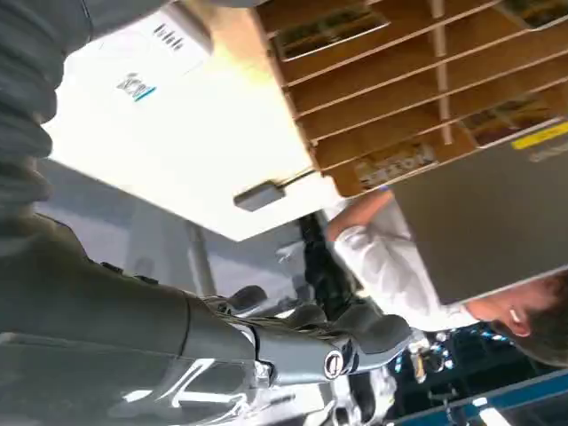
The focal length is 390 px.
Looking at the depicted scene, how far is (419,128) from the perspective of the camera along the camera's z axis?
0.906ft

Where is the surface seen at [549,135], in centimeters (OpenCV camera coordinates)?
(28.1, -8.2, 38.5)

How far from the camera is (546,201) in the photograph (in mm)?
355

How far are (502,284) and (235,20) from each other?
31.6 centimetres

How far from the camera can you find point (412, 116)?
281 mm

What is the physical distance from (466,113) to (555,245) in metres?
0.17

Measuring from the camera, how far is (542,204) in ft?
1.17

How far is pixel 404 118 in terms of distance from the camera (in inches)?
11.13

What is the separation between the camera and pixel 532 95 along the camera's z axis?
0.26m

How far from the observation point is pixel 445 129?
0.922ft

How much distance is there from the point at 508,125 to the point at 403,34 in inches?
3.84

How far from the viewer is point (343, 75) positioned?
25.4 centimetres

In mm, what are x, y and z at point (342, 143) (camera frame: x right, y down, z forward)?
(45, -53, 293)

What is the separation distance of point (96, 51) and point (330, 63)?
14.8 centimetres

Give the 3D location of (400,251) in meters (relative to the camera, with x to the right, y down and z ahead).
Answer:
(0.277, 0.091, 0.892)

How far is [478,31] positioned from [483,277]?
0.706 ft

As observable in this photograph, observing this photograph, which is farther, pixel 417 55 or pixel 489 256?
pixel 489 256

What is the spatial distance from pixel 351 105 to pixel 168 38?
0.424 ft

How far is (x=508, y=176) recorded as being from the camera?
1.244ft
